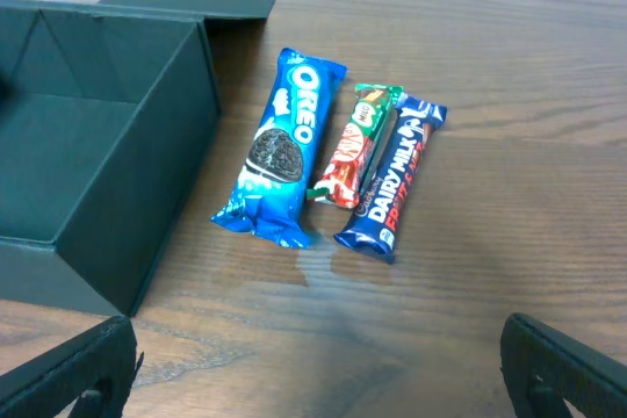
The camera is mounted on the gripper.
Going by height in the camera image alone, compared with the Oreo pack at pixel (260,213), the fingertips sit lower.
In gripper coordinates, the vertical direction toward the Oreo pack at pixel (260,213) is down.
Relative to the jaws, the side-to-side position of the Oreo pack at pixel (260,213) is 3.0 cm left.
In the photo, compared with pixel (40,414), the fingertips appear higher.
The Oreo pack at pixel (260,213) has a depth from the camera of 21.3 cm.
